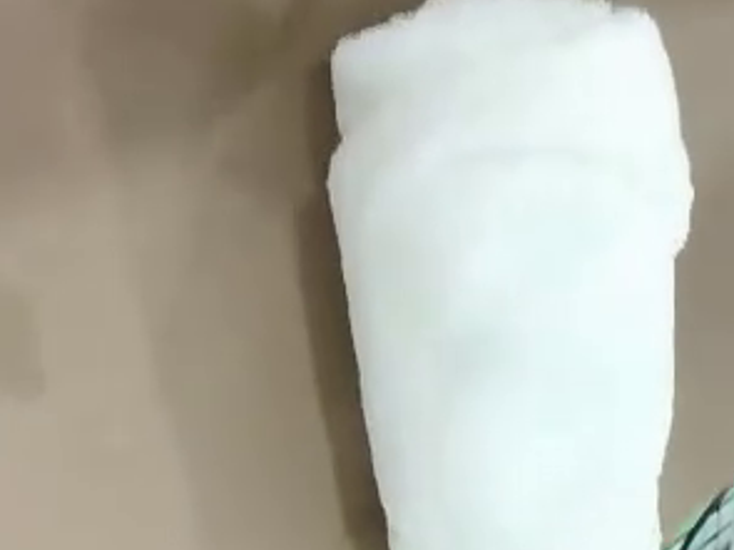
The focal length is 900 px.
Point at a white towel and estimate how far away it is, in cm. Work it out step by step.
Position in the image: (511, 471)
Edges: (358, 372), (672, 369)
Size in pixels = sqrt((672 - 358)^2 + (372 - 369)^2) = 314 px
Physical size ≈ 8.0 cm
Depth = focal length * physical size / size in pixels = 900 * 8.0 / 314 = 22.9 cm
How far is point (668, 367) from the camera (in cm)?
22.8
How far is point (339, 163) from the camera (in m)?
0.200
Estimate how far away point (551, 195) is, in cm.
18.7
